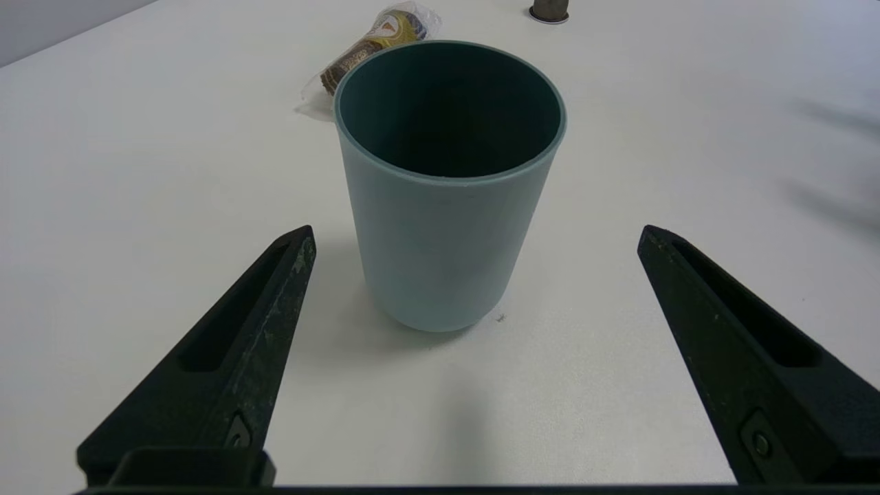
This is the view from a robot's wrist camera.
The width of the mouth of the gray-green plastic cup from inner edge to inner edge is 6.7cm.
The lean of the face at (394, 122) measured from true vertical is 3°.
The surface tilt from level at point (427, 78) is 88°.
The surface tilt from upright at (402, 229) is 4°.
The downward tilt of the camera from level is 53°.
